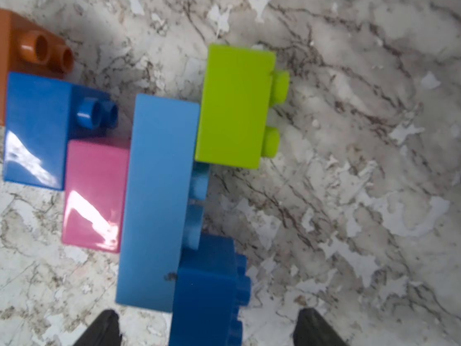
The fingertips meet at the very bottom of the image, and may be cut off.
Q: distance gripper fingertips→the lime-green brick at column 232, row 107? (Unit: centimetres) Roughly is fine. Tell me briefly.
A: Something like 7cm.
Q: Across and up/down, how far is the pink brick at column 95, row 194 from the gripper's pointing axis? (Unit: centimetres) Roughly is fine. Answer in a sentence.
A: It's 3cm left and 4cm up.
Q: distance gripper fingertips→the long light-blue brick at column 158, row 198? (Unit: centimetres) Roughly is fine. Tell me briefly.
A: Something like 5cm.
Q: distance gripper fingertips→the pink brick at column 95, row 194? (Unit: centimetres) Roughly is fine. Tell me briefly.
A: Something like 6cm.
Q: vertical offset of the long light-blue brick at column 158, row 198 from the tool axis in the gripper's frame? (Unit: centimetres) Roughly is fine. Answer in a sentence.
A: Go 4cm up.
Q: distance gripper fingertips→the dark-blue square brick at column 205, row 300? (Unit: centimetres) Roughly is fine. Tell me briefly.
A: Something like 1cm.
